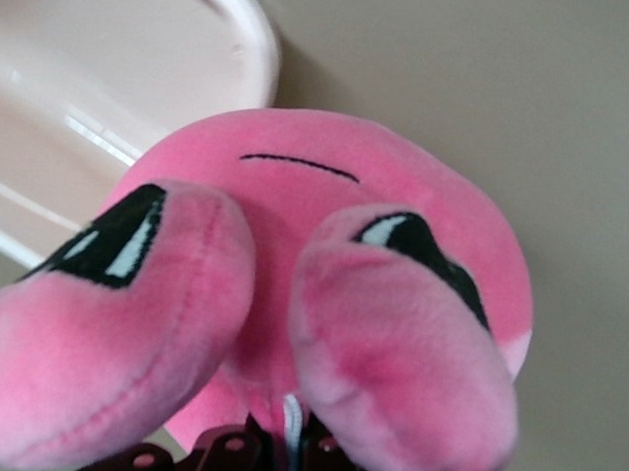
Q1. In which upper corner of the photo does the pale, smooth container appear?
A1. The upper left corner.

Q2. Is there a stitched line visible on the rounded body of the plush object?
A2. Yes, a short dark stitched line is visible on the rounded body.

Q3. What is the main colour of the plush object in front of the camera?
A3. The plush object is mainly pink.

Q4. How far is the toy at 329,193 from me, looking through this camera? In inches, please. Answer in a sentence.
A4. Relative to the camera, the toy at 329,193 sits at a depth of 5.9 inches.

